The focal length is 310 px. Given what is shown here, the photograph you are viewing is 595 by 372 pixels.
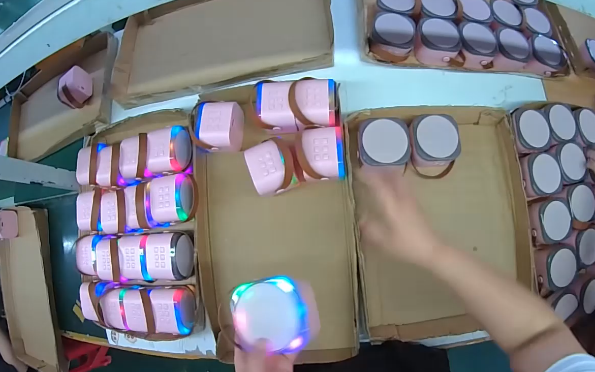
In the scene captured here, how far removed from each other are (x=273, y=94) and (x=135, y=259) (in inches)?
15.73

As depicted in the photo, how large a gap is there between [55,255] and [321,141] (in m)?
0.80

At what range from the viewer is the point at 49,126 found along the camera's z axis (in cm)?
62.6

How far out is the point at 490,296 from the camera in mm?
311

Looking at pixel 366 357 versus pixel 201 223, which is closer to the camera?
pixel 366 357

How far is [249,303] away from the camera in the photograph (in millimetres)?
337

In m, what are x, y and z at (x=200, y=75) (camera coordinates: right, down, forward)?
(-0.213, -0.243, 0.632)

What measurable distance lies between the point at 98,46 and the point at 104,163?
0.39 meters

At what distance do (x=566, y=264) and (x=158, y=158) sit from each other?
2.739 feet

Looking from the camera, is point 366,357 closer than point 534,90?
Yes

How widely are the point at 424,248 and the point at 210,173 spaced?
442mm

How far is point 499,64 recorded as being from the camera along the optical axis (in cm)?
56.2

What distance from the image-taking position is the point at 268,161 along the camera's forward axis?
52.5 cm

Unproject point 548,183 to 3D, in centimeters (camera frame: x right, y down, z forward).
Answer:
(49.0, -1.9, 47.2)

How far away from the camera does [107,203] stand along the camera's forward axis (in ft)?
1.83

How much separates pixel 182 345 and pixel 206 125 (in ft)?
1.48

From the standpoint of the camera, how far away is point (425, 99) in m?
0.60

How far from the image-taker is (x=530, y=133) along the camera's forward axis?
19.31 inches

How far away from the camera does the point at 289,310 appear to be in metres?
0.32

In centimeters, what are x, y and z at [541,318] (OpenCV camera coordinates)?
(30.4, 15.8, 27.6)
